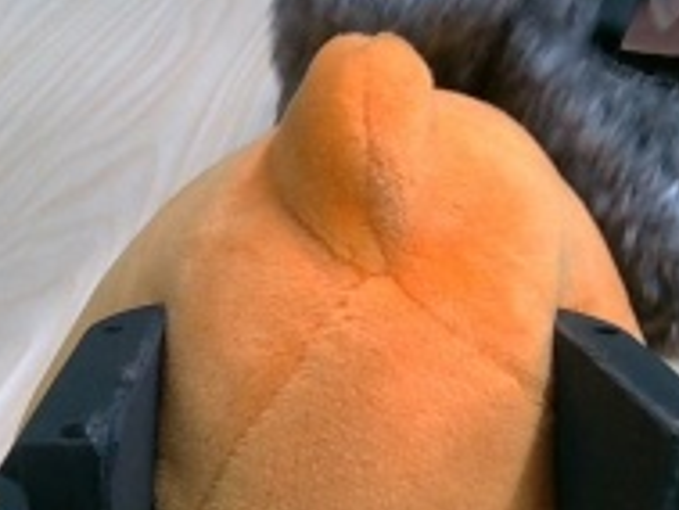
[INFO] the orange plush at (x=364, y=422) to pixel (x=19, y=422) straight line (centimeters): 16.6
[INFO] pixel (x=547, y=249) to pixel (x=235, y=95) straight line (centimeters): 31.3
[INFO] pixel (x=486, y=263) to pixel (x=317, y=439) straight line (centimeters): 2.7
